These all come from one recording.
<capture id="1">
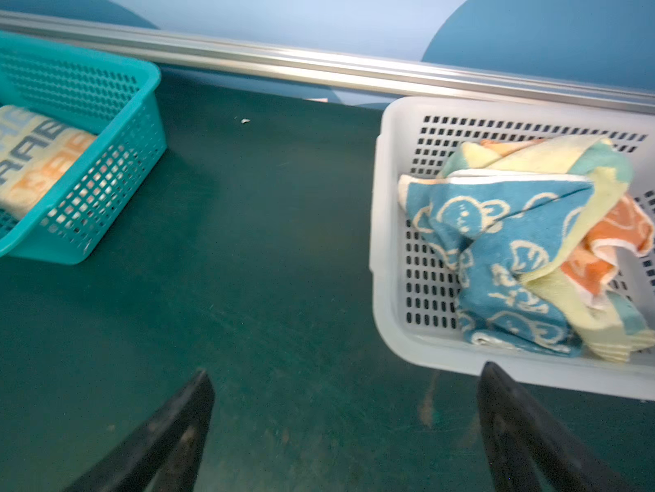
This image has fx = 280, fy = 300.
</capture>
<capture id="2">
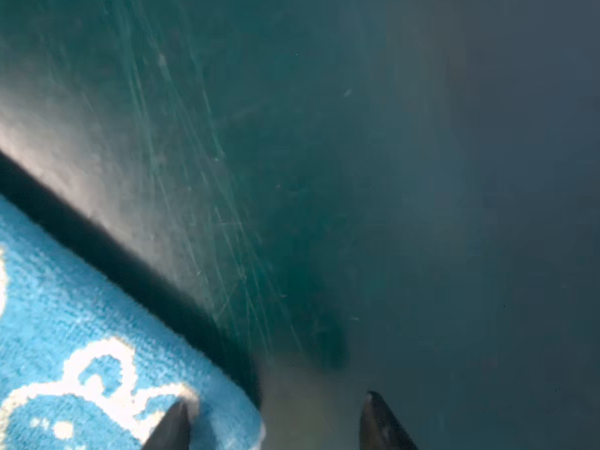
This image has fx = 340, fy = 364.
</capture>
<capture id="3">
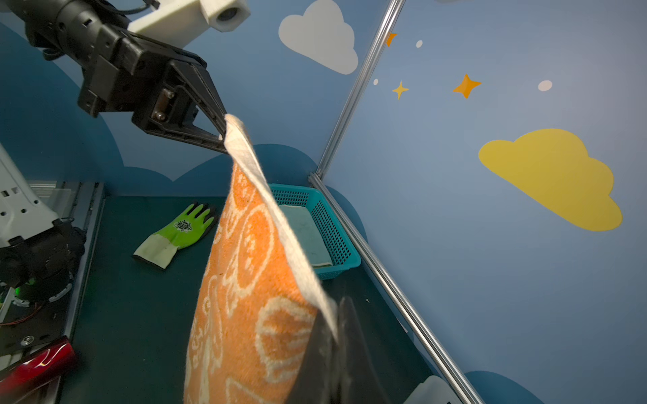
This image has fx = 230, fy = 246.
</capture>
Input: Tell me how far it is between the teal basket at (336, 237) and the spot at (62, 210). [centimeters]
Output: 72.8 cm
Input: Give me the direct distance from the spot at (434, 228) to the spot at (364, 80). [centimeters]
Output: 53.5 cm
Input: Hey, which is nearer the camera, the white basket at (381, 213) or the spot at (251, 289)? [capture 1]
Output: the white basket at (381, 213)
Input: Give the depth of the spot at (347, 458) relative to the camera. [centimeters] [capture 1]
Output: 26.1 cm
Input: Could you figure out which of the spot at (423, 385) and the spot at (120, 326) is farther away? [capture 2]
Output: the spot at (423, 385)
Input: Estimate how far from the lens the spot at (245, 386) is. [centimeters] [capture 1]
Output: 28.6 cm
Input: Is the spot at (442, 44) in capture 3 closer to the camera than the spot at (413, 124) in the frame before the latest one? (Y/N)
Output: N
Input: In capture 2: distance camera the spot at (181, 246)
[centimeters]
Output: 9.1 cm
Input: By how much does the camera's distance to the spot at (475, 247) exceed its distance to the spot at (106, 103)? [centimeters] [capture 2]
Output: 2.5 cm
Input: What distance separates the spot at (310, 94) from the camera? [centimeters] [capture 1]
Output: 45.0 cm
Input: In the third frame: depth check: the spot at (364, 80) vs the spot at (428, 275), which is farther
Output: the spot at (364, 80)
